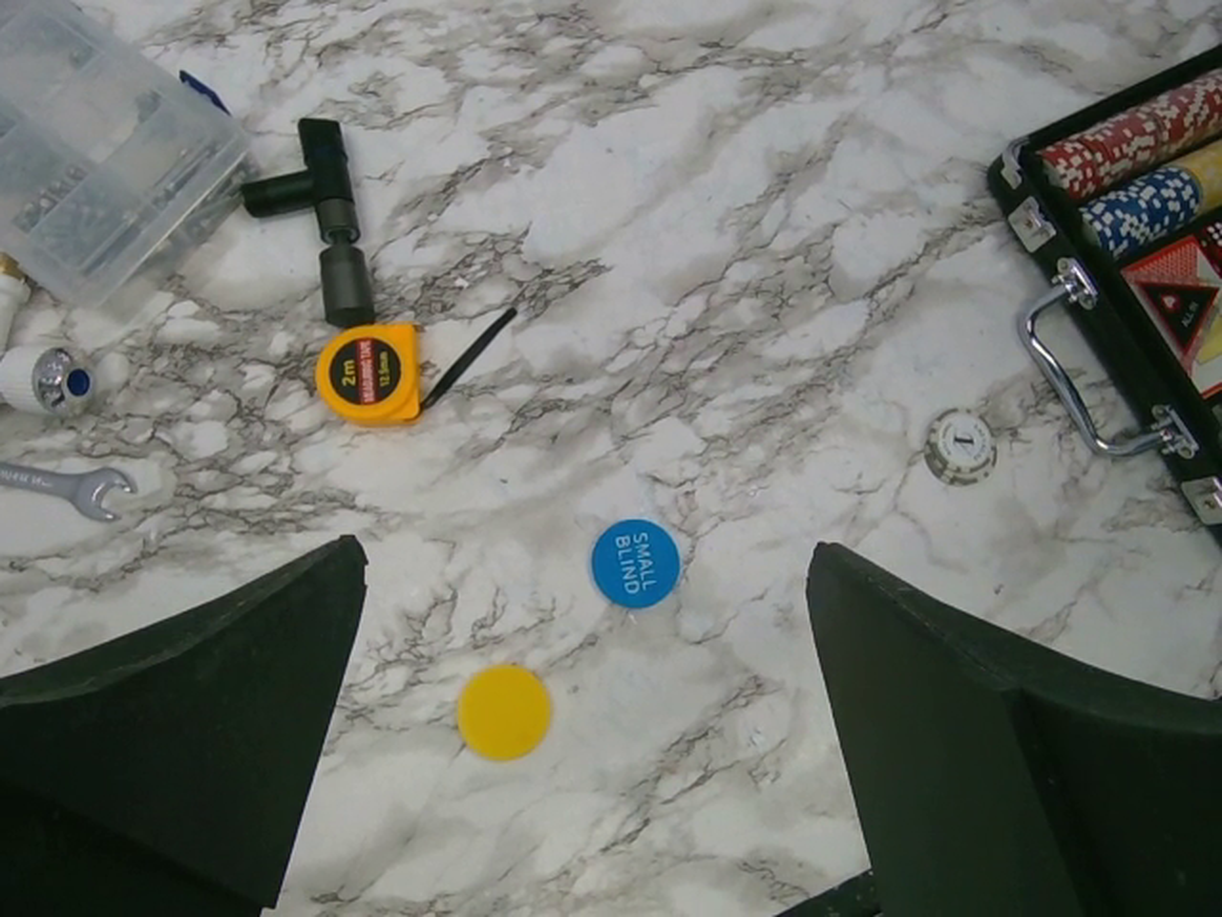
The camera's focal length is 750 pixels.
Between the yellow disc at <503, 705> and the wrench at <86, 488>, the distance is 26 centimeters.
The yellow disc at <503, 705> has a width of 5 centimeters.
